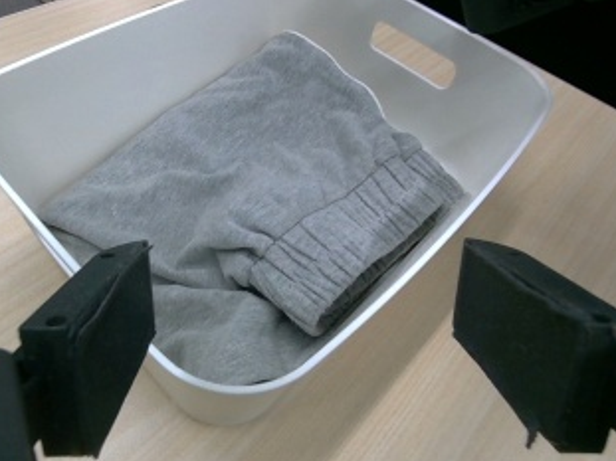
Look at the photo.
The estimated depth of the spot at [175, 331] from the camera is 21.8 cm.
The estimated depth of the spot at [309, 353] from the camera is 21.2 cm.
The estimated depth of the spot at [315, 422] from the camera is 22.2 cm.
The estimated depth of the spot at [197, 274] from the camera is 22.5 cm.
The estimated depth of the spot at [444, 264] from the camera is 29.8 cm.
